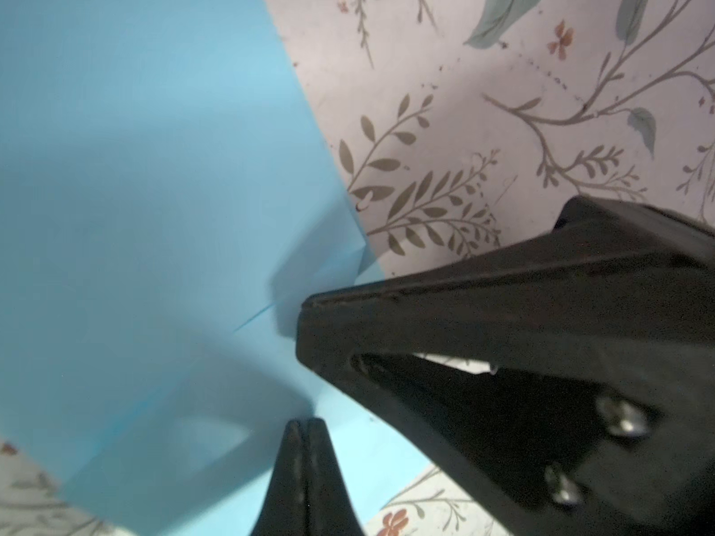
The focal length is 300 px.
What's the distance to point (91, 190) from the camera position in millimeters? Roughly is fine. 56mm
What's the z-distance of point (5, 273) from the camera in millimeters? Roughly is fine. 52mm
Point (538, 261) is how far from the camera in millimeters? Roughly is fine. 74mm
